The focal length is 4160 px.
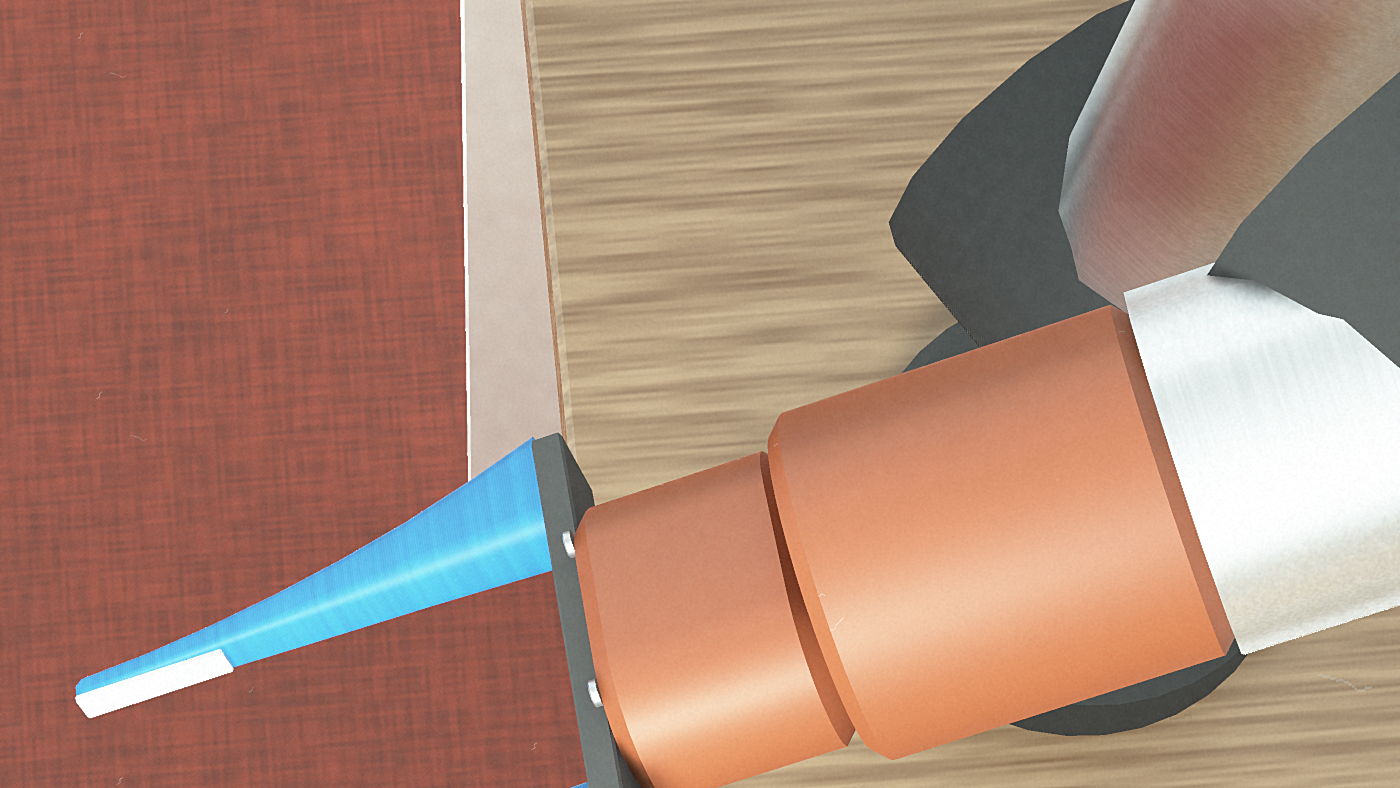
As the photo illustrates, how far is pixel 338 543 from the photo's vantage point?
1883mm

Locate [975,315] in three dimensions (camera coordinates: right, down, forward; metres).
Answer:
(0.062, -0.018, 0.941)

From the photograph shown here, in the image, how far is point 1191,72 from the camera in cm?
83.4

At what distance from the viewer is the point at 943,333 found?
1.100 meters

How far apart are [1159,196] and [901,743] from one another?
0.188 metres

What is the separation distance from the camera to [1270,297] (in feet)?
2.320

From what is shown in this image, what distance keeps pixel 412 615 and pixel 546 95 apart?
0.744m

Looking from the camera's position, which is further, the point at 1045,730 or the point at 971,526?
the point at 1045,730

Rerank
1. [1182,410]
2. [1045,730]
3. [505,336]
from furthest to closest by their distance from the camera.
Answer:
[505,336], [1045,730], [1182,410]

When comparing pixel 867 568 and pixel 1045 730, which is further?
pixel 1045 730

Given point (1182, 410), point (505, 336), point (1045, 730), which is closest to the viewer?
point (1182, 410)

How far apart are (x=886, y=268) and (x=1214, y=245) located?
0.274 meters

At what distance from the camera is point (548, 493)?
2.500 feet

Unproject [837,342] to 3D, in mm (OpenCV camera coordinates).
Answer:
(37, -14, 1132)

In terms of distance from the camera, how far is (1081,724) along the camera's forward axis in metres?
1.081

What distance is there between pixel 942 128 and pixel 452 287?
0.796 m

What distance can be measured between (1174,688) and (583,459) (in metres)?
0.171

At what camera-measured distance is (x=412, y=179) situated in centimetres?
195.1

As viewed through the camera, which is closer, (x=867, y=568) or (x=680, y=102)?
(x=867, y=568)

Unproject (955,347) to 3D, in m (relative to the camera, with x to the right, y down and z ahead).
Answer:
(0.067, -0.012, 1.095)

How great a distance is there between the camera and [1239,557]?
0.701m

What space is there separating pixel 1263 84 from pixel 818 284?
0.330m

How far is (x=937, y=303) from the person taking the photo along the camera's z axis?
3.733ft
